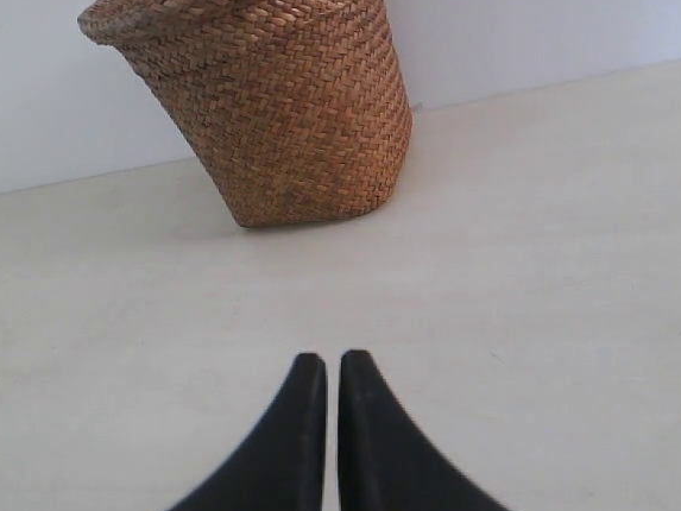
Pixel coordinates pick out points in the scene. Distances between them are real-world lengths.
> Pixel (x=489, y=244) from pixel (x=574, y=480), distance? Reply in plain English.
About 19.6cm.
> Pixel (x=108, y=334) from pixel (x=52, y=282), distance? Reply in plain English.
About 17.5cm.
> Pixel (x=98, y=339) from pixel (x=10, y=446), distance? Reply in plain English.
About 11.0cm.
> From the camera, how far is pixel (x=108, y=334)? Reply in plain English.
Looks like 53.3cm.
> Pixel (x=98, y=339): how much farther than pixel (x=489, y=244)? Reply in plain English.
That's about 9.0cm.
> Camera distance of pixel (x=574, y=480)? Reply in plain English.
It's roughly 28.4cm from the lens.
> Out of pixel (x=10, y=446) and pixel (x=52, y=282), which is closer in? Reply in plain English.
Should be pixel (x=10, y=446).
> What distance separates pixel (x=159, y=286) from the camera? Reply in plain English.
Roughly 56.9cm from the viewpoint.
